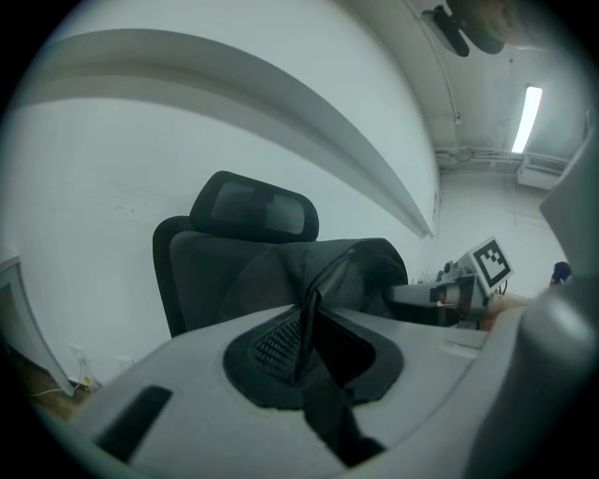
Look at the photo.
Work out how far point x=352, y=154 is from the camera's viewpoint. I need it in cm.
64.1 cm.
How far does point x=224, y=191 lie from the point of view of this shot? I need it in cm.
32.0 cm.
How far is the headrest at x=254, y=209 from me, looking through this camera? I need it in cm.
39.4 cm.
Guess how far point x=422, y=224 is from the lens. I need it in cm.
151.6 cm.
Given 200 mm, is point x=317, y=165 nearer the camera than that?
No.
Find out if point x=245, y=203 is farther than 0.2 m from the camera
Yes.
